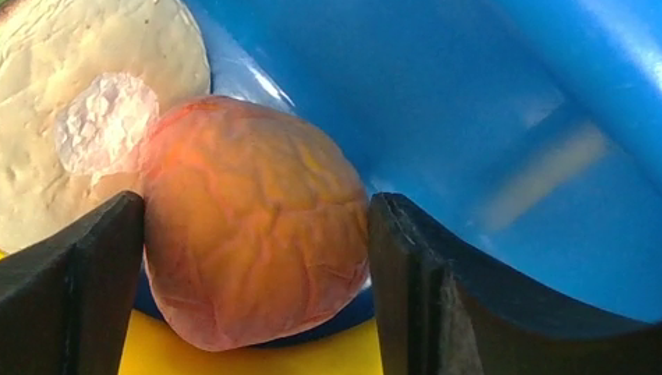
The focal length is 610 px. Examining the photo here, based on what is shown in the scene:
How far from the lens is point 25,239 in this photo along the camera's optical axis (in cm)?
15.0

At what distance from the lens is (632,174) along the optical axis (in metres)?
0.098

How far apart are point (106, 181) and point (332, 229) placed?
0.060 meters

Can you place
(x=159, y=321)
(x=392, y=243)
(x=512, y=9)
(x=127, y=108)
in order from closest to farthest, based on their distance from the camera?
(x=512, y=9) → (x=392, y=243) → (x=127, y=108) → (x=159, y=321)

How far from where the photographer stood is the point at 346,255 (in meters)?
0.142

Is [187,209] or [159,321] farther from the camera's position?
[159,321]

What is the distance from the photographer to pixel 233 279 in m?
0.133

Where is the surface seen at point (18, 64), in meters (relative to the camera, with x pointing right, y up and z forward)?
(-0.074, 0.029, 0.136)

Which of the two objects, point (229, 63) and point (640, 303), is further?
point (229, 63)

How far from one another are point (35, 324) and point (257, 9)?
117 mm

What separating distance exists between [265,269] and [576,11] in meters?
0.083

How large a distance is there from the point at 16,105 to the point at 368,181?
0.104m

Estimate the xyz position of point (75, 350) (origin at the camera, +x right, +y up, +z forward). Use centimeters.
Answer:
(-4.2, -2.7, 9.9)

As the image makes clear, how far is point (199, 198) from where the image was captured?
0.439 ft

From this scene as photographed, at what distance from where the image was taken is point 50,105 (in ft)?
0.464

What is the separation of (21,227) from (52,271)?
2.66 inches

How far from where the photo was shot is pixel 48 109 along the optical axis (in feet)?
0.464

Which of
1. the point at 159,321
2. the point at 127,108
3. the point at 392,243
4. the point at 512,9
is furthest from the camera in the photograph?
the point at 159,321

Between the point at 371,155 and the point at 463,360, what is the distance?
112 millimetres

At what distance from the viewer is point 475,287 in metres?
0.089

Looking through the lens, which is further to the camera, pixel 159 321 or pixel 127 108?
pixel 159 321

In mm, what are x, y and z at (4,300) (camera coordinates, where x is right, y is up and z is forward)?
(-43, -15, 78)

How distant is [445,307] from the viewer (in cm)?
8.8
